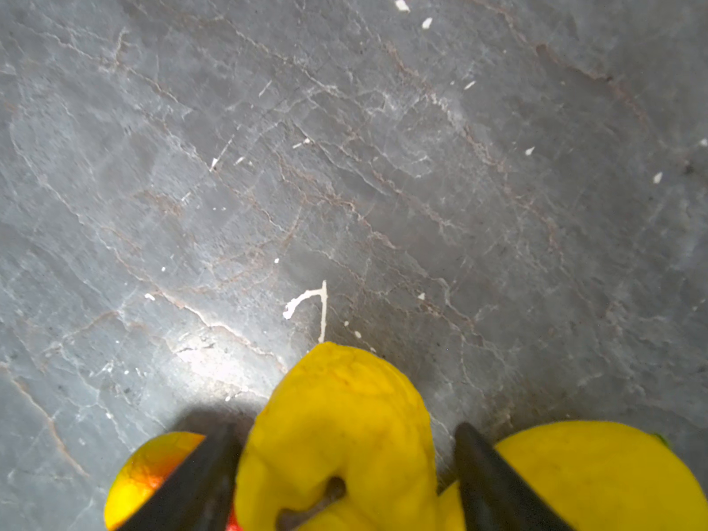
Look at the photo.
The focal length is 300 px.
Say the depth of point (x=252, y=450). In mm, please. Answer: 95 mm.
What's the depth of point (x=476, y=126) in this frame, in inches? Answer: 5.3 in.
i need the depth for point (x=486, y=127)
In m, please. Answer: Estimated at 0.136 m.
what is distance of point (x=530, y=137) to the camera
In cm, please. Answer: About 13.5 cm from the camera.
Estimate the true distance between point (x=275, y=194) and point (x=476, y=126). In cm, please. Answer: Looks like 9.7 cm.
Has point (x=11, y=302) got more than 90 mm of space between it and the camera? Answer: yes
